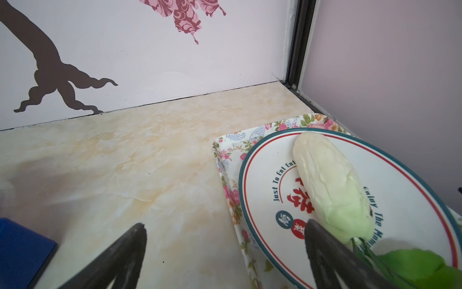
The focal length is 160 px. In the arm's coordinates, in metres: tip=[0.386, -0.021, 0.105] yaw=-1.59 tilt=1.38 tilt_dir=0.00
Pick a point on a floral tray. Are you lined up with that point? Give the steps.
Floral tray: at (229, 155)
Where the gripper would land, going straight down: (235, 283)
Offset right in the image ≈ -0.003 m
Offset up in the image ≈ 0.154 m
Image right, in the arm's axes = (cos(yaw), sin(yaw)) = (cos(-1.59), sin(-1.59)) = (-0.019, -1.000)
Image up, in the arm's axes = (-sin(yaw), cos(yaw)) = (1.000, -0.019)
Move = offset right · image right + offset up · image up = -0.003 · (-0.019, -1.000) + 0.154 · (1.000, -0.019) = (0.154, 0.000) m
New position = tip + move = (0.386, -0.021) + (0.154, 0.000) = (0.540, -0.021) m
Length of the move = √(0.154² + 0.000²) = 0.154 m
Lined up (within 0.02 m)? 0.154 ≥ 0.02, so no
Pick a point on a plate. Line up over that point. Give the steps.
Plate: at (274, 174)
Where the gripper would land, going straight down: (235, 283)
Offset right in the image ≈ 0.059 m
Offset up in the image ≈ 0.104 m
Image right, in the arm's axes = (cos(yaw), sin(yaw)) = (cos(-1.59), sin(-1.59)) = (-0.019, -1.000)
Image up, in the arm's axes = (-sin(yaw), cos(yaw)) = (1.000, -0.019)
Move = offset right · image right + offset up · image up = 0.059 · (-0.019, -1.000) + 0.104 · (1.000, -0.019) = (0.103, -0.061) m
New position = tip + move = (0.386, -0.021) + (0.103, -0.061) = (0.489, -0.082) m
Length of the move = √(0.103² + (-0.061)²) = 0.120 m
Already lined up (within 0.02 m)? 0.120 ≥ 0.02, so no
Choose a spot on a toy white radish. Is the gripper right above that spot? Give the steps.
Toy white radish: at (329, 185)
Where the gripper would land, going straight down: (235, 283)
Offset right in the image ≈ 0.103 m
Offset up in the image ≈ 0.061 m
Image right, in the arm's axes = (cos(yaw), sin(yaw)) = (cos(-1.59), sin(-1.59)) = (-0.019, -1.000)
Image up, in the arm's axes = (-sin(yaw), cos(yaw)) = (1.000, -0.019)
Move = offset right · image right + offset up · image up = 0.103 · (-0.019, -1.000) + 0.061 · (1.000, -0.019) = (0.059, -0.104) m
New position = tip + move = (0.386, -0.021) + (0.059, -0.104) = (0.445, -0.125) m
Length of the move = √(0.059² + (-0.104)²) = 0.120 m
Lined up (within 0.02 m)? 0.120 ≥ 0.02, so no
